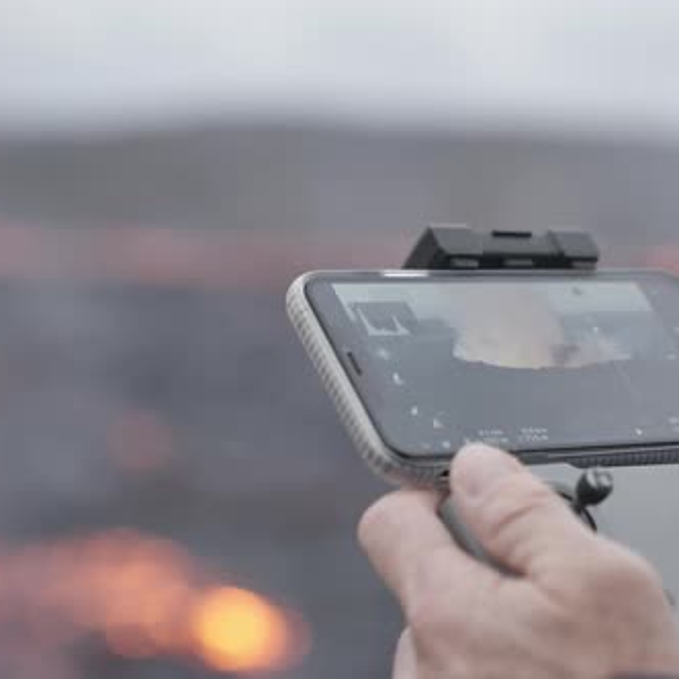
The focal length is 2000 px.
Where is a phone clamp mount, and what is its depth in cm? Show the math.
Location: (502, 250)
Endpoints: (412, 250), (598, 252)
Size in pixels = √((598 - 412)² + (252 - 250)²) = 186 px
Actual size ≈ 6.1 cm
Depth = focal length × actual size / size in pixels = 2000 × 6.1 / 186 = 65.6 cm
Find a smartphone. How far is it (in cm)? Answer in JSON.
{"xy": [526, 369], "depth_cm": 62.7}
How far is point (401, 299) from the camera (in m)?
0.628
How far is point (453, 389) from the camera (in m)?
0.607
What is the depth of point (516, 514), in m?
0.520
